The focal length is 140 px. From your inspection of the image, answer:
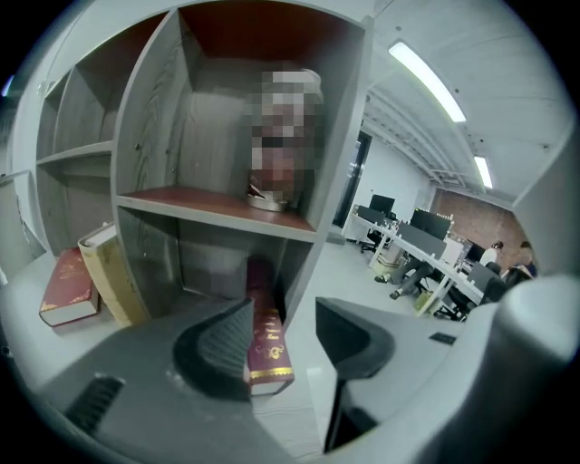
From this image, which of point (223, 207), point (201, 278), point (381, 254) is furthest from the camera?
point (381, 254)

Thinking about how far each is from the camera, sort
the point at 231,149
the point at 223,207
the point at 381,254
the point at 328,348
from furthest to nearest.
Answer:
the point at 381,254, the point at 231,149, the point at 223,207, the point at 328,348

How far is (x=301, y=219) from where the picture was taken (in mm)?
172

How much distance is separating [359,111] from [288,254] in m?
0.227

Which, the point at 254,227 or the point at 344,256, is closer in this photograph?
the point at 254,227

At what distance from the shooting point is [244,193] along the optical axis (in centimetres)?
24.3

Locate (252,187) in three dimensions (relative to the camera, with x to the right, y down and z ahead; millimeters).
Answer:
(-47, -57, 167)

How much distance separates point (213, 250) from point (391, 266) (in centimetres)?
266.9

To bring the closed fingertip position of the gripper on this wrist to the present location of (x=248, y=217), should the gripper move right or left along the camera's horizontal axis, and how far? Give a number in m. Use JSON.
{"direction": "left", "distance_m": 0.046}

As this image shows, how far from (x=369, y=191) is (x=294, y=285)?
367.6 centimetres

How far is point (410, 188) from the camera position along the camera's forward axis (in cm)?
315.3

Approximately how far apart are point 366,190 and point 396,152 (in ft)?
4.663

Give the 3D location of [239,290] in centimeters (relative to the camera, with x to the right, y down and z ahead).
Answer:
(-12.6, 15.1, 32.5)

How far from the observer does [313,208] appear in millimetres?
157

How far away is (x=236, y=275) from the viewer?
1.022ft

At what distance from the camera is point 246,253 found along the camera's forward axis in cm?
29.3

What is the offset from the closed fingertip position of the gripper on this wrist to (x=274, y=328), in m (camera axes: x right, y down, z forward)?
(-0.026, 0.065, 0.036)

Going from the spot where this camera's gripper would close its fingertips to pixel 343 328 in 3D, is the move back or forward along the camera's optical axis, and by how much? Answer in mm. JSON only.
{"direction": "back", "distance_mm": 52}

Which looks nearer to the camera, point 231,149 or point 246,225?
point 246,225

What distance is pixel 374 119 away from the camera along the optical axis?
6.943 feet

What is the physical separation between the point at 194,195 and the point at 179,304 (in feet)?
0.912

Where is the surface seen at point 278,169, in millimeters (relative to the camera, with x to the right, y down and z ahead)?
(-12, -74, 155)

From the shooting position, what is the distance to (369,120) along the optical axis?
217.2 centimetres

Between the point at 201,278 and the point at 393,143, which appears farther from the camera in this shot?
the point at 393,143

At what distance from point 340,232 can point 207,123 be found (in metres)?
3.395

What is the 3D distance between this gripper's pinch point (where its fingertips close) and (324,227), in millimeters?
69

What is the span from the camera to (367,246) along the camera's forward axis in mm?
3123
